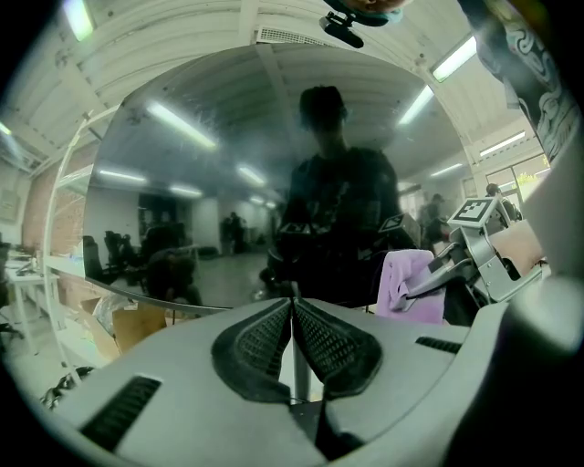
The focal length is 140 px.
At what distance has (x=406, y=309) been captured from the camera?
0.543 ft

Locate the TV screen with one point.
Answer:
[274, 182]
